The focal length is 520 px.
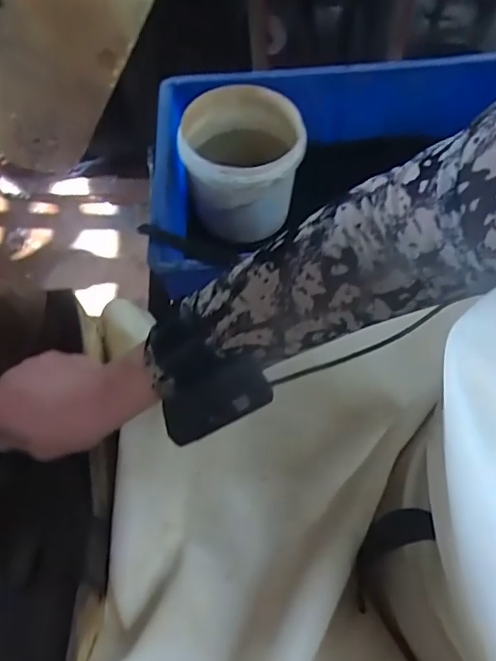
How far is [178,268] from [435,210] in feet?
1.22

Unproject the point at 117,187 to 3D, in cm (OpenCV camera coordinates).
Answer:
(-39.8, -43.7, 159.6)

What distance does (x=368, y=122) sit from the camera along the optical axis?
91.0 cm

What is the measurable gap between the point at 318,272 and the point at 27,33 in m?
1.15

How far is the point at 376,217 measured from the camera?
295mm

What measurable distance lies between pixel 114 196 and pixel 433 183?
4.888 feet

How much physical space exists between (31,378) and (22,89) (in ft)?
3.85

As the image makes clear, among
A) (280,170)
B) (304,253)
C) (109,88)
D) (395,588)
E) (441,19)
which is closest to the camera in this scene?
(304,253)

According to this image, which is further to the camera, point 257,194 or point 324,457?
point 257,194

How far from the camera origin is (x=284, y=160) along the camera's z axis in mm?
624

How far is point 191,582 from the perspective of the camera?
400mm

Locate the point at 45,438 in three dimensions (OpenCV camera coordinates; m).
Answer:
(-0.149, 0.080, 0.385)

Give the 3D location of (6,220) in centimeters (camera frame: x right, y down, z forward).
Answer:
(-78.9, -35.9, 171.1)

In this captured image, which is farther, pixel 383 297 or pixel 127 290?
pixel 127 290

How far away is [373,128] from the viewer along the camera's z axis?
36.36 inches

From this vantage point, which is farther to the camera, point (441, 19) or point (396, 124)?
point (441, 19)

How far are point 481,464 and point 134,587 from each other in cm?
30.7

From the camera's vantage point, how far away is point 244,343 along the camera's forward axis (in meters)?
0.35

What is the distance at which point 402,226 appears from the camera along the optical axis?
11.17 inches

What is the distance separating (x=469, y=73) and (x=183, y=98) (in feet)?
1.53

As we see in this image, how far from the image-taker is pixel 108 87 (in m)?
1.27

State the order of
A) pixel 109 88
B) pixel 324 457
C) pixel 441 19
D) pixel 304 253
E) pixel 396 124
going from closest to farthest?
pixel 304 253 < pixel 324 457 < pixel 396 124 < pixel 109 88 < pixel 441 19

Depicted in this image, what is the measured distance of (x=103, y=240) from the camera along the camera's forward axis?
1.57 metres
